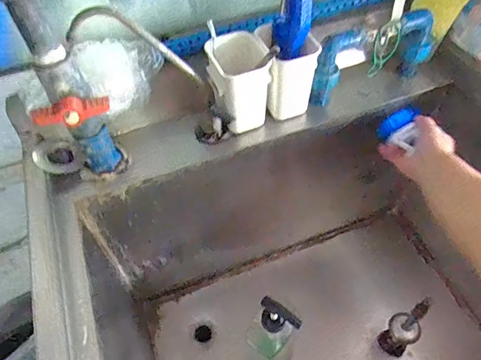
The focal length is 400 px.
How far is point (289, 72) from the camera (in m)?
0.548
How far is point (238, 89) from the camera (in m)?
0.528
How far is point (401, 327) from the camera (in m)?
0.677
